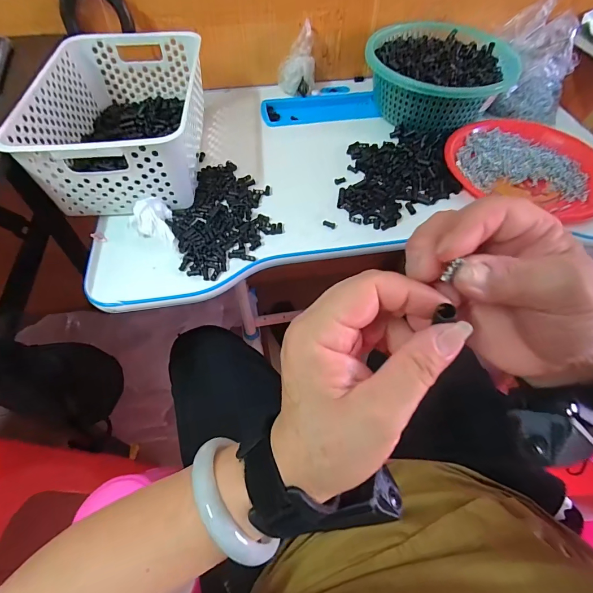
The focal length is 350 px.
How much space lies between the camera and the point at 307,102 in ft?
2.18

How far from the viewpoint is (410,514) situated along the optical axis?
0.998 feet

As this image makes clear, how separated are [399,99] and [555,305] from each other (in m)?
0.51

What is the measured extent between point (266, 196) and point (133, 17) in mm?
404

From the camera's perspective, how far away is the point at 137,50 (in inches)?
22.69

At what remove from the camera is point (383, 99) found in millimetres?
582

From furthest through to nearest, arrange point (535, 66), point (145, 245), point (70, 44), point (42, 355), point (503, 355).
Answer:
point (42, 355), point (535, 66), point (70, 44), point (145, 245), point (503, 355)

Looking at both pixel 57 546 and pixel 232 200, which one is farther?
pixel 232 200

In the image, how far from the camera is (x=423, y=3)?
32.06 inches

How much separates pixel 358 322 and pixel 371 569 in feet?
0.72

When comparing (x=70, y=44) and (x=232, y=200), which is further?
(x=70, y=44)

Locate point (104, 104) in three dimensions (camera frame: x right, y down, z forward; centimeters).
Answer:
(-33.6, -33.6, 61.0)

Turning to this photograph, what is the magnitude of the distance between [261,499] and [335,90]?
735 mm

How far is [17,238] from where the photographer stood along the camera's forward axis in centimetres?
60.8

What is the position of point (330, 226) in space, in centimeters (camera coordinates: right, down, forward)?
(4.4, -9.2, 46.1)

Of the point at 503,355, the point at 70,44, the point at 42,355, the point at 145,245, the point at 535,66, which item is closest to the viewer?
the point at 503,355

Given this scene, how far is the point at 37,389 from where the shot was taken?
72.9 cm

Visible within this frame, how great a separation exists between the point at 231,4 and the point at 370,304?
702 millimetres

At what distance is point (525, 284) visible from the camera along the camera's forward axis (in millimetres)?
156

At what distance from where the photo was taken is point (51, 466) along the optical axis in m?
0.59

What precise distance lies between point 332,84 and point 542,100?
1.241 feet

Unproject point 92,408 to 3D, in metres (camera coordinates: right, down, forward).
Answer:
(-0.433, 0.238, 0.740)

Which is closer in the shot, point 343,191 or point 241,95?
point 343,191
